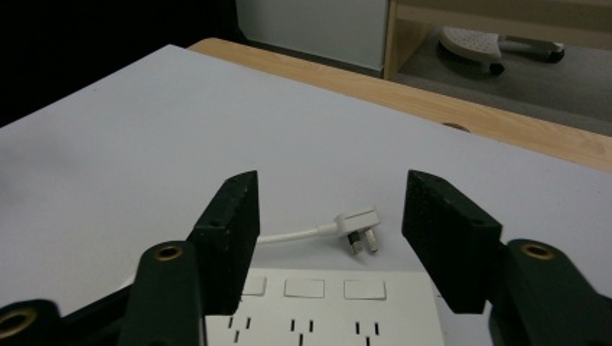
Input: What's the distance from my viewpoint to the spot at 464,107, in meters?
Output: 0.439 m from the camera.
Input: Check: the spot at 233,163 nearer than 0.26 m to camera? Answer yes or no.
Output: no
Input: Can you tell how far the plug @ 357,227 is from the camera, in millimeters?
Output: Maybe 257 mm.
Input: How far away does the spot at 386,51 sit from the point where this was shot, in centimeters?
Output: 144.1 cm or so.
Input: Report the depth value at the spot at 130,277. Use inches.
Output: 10.6 in or so.
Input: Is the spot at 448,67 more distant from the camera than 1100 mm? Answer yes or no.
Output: yes
